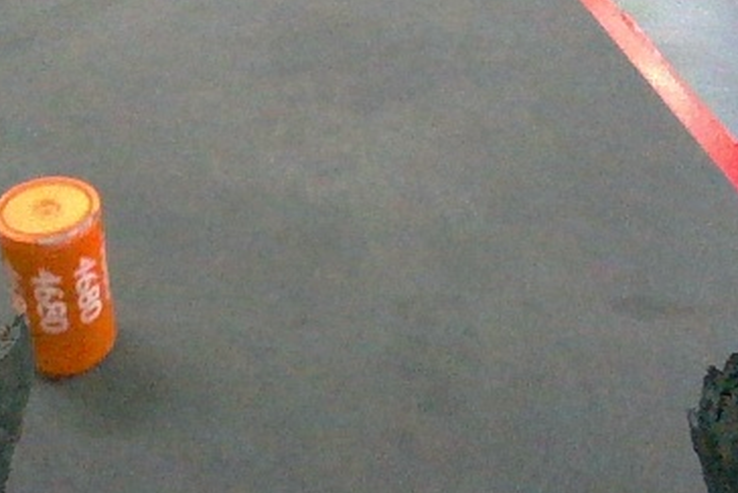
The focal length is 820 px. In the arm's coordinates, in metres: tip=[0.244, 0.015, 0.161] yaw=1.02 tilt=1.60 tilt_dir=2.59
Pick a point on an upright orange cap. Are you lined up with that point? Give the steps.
Upright orange cap: pixel (55, 276)
Going straight down, the gripper lands: below the picture
Gap right in the picture ≈ -0.101 m
Gap up in the picture ≈ 0.200 m
Picture right, in the arm's axes = (cos(yaw), sin(yaw)) = (cos(1.02), sin(1.02)) = (0.523, 0.852)
Picture up, in the arm's axes = (-sin(yaw), cos(yaw)) = (-0.852, 0.523)
Move = gap right × picture right + gap up × picture up = -0.101 × (0.523, 0.852) + 0.200 × (-0.852, 0.523) = (-0.223, 0.019) m
New position = tip + move = (0.244, 0.015) + (-0.223, 0.019) = (0.021, 0.034) m
Distance to move = √((-0.223)² + 0.019²) = 0.224 m
Lined up (within 0.02 m)? 0.224 ≥ 0.02, so no
